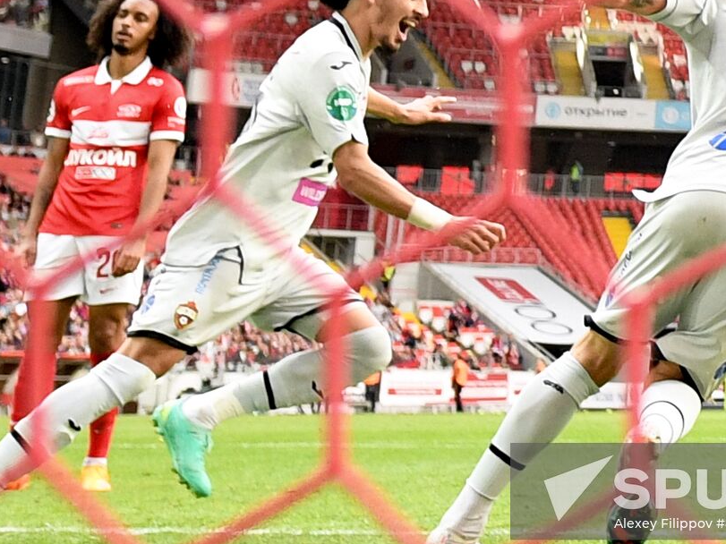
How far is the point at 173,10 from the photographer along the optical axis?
3.15m

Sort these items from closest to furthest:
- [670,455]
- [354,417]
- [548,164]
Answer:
1. [670,455]
2. [354,417]
3. [548,164]

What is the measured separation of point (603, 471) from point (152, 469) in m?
2.40

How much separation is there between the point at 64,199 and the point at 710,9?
2.90 m

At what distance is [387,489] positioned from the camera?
29.0ft

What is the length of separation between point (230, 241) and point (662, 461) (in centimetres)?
290

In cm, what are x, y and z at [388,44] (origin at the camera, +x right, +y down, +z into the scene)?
(5, -45, 497)

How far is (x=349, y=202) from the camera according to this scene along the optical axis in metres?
23.0

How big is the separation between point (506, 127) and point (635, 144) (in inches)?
1252

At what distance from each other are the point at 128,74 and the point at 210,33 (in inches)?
136

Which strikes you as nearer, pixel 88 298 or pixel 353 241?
pixel 88 298

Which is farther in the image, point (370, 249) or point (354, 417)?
point (354, 417)

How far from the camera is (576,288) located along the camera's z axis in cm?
2106

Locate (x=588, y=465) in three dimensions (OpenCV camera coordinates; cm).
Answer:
(69, 60, 765)

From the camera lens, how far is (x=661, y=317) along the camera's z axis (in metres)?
4.61

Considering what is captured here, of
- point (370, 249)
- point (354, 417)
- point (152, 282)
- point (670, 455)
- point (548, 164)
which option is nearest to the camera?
point (152, 282)

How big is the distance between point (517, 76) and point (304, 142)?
2.14 metres

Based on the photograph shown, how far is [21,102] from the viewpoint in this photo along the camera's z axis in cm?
3252

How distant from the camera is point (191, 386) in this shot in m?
21.0

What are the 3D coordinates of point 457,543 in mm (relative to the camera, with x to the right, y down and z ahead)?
(178, 510, 4687)

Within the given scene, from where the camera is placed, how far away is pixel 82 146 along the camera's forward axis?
261 inches

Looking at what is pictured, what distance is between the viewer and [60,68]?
34.2 metres
